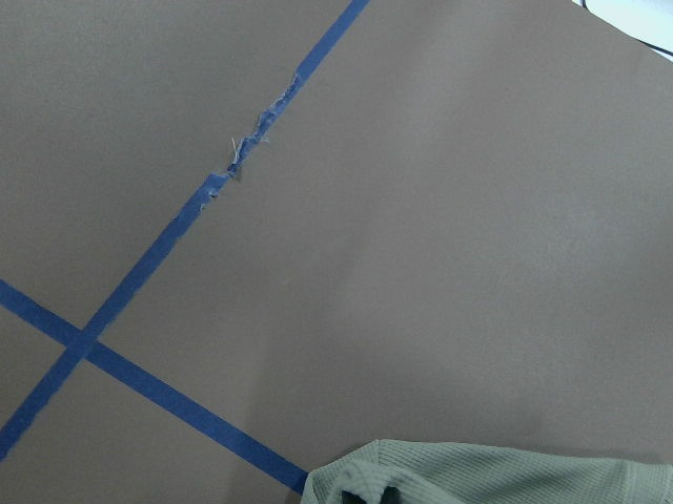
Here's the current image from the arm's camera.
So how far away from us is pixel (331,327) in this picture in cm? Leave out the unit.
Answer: 26.4
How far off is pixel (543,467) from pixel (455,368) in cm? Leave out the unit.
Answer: 6.7
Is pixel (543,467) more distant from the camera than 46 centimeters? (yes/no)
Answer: no
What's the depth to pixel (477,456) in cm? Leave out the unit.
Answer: 25.4
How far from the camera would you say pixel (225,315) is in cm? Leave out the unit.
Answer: 25.5
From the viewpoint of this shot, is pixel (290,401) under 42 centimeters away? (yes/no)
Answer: yes
